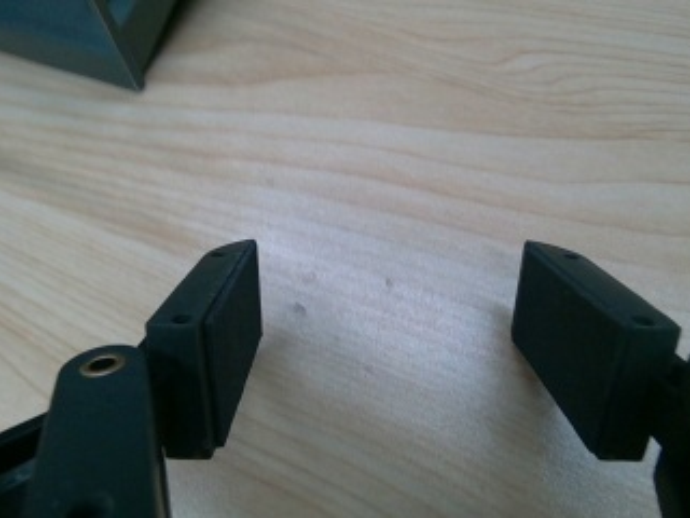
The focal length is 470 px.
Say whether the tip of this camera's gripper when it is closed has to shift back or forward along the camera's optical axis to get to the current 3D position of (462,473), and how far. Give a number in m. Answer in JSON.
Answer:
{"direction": "back", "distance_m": 0.017}

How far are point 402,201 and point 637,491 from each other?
83 mm

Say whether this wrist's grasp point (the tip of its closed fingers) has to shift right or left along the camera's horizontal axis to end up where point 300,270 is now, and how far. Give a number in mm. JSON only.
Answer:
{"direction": "left", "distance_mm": 21}

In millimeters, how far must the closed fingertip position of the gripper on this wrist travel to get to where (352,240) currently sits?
18

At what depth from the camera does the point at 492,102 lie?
14.5 centimetres

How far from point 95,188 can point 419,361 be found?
10.5 cm

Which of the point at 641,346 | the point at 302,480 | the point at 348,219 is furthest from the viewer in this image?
the point at 348,219

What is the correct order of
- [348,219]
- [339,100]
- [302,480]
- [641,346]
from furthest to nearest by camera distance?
[339,100] > [348,219] > [302,480] > [641,346]

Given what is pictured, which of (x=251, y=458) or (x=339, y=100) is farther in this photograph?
(x=339, y=100)

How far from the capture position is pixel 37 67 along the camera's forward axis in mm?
169

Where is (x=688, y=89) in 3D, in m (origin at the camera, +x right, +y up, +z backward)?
(0.106, 0.052, -0.142)

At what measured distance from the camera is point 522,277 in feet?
0.299

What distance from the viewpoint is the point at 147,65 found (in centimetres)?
16.5

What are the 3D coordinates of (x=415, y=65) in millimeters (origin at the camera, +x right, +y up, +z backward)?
(23, 64, -155)

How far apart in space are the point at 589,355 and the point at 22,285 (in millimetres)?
134

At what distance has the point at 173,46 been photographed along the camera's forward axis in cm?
16.9

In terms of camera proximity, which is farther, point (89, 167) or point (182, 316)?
point (89, 167)

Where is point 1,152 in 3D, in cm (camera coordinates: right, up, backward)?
(-10.9, 3.4, -14.9)

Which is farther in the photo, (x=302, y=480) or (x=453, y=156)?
(x=453, y=156)

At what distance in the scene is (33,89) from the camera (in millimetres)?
163

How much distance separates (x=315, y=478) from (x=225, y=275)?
0.154 feet

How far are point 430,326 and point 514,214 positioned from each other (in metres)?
0.040

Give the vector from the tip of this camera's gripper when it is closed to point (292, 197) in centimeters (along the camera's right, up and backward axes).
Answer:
(-2.5, 2.4, -1.9)

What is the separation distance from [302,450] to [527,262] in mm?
60

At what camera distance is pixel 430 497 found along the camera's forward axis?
9.3 centimetres

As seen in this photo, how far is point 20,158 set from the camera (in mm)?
147

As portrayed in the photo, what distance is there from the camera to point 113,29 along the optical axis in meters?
0.143
